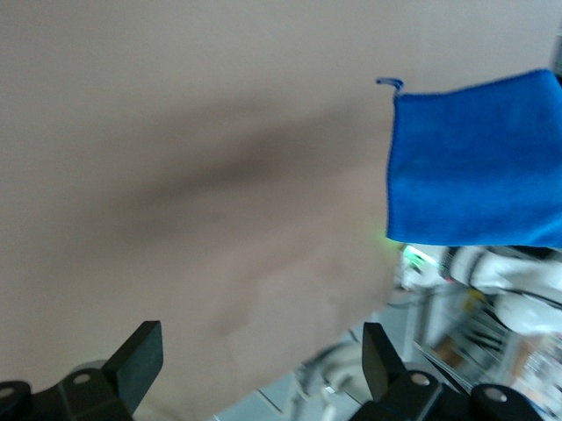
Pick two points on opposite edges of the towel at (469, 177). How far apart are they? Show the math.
Physical size ≈ 16.5 cm
Edge pixels: (469, 88), (469, 245)
Size in pixels = 245 - 88 = 157 px
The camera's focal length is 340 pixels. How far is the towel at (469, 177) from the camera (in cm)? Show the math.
Distance = focal length * physical size / size in pixels = 340 * 16.5 / 157 = 35.7 cm
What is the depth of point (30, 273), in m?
0.485
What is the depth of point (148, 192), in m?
0.547
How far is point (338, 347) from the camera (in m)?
1.037
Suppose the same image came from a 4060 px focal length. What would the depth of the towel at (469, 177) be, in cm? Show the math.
Distance = focal length * physical size / size in pixels = 4060 * 16.5 / 157 = 426.7 cm
